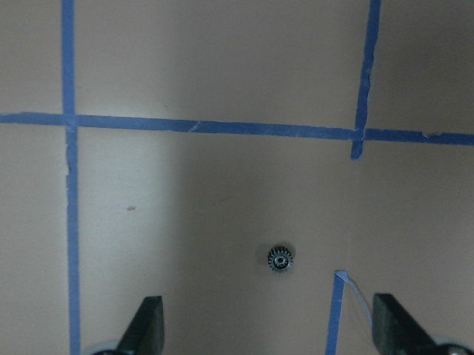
### How far is the bearing gear from my fingertips in centimeters? Reply in plain English.
The bearing gear is 15.3 cm away.

